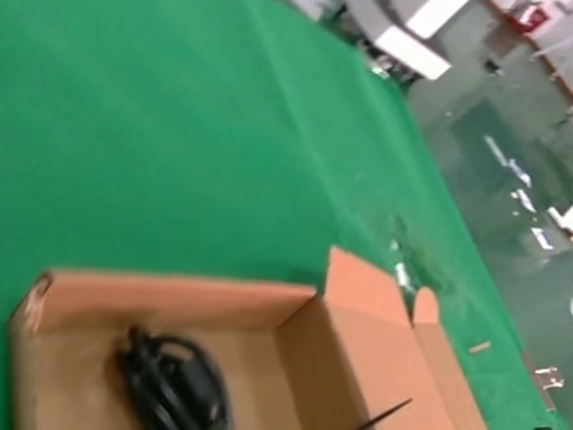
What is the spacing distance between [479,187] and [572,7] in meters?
3.977

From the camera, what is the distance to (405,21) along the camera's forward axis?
2.887 m

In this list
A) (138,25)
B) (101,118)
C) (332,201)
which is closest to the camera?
(101,118)

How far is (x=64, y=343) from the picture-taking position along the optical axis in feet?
0.963

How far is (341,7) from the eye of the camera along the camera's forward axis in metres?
3.263

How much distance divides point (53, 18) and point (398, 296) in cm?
36.9

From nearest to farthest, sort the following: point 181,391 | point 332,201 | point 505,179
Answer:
point 181,391
point 332,201
point 505,179

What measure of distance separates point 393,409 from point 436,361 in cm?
18.0

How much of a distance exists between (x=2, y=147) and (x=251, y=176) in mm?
203

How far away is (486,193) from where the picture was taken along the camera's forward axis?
3.151m

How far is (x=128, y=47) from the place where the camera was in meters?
0.484

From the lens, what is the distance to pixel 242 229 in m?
0.446

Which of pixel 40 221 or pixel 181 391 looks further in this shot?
pixel 40 221

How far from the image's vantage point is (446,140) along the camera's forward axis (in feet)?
10.600

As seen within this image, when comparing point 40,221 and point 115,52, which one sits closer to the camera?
point 40,221

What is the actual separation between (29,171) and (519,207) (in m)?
3.470

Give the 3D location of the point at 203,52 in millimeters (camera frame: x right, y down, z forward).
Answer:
(-82, -163, 559)

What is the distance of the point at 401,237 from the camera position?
600 mm

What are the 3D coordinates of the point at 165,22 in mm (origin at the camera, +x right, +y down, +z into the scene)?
(-115, -185, 543)

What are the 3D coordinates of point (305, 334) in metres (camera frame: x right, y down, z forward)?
(0.014, 0.083, 0.374)

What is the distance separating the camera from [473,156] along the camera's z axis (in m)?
3.387

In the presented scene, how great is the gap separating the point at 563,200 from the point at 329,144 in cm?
399.8

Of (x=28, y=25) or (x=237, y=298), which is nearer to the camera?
(x=237, y=298)
